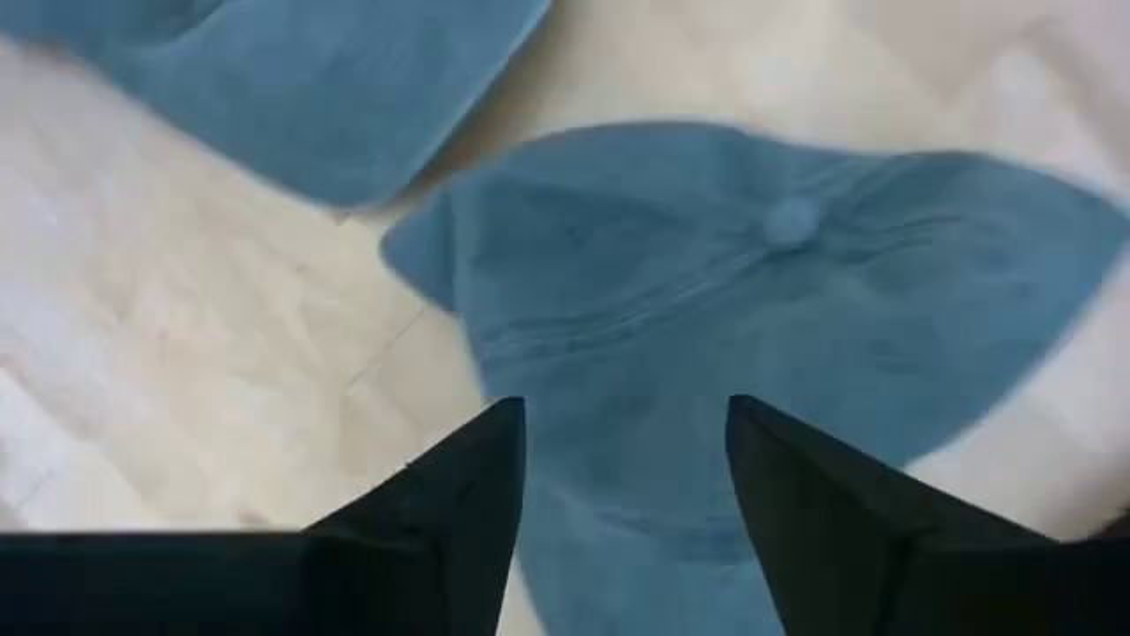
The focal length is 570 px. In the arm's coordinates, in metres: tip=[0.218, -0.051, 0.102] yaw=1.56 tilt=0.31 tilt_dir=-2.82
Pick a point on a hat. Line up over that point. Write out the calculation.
Hat: pixel (677, 265)
Where the gripper would land: (625, 355)
Offset right in the picture ≈ 0.018 m
Offset up in the picture ≈ 0.032 m
Picture right, in the arm's axes = (cos(yaw), sin(yaw)) = (cos(1.56), sin(1.56)) = (0.011, 1.000)
Picture up, in the arm's axes = (-sin(yaw), cos(yaw)) = (-1.000, 0.011)
Move = offset right × picture right + offset up × picture up = 0.018 × (0.011, 1.000) + 0.032 × (-1.000, 0.011) = (-0.032, 0.018) m
New position = tip + move = (0.218, -0.051) + (-0.032, 0.018) = (0.186, -0.033) m
Distance to move = √((-0.032)² + 0.018²) = 0.037 m
Lined up already (within 0.02 m)? 0.037 ≥ 0.02, so no
